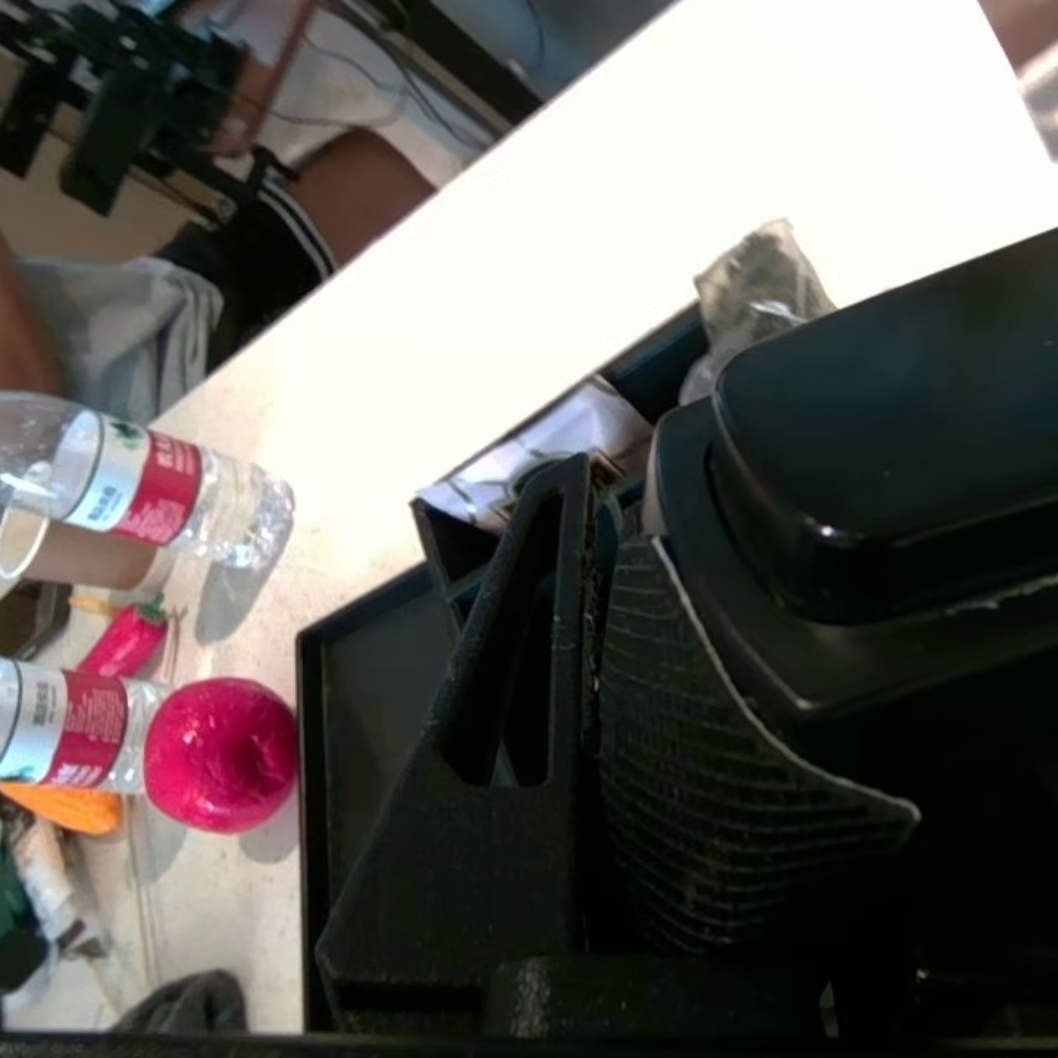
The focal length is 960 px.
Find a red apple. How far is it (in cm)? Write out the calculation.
Location: (222, 753)
Endpoints: (219, 678), (219, 833)
Apparent size = 833 - 678 = 155 px
True size ≈ 7.8 cm
Distance = focal length * true size / apparent size = 960 * 7.8 / 155 = 48.3 cm
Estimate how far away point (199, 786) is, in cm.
46.6
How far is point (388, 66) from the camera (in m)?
1.304
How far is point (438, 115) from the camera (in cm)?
134.9
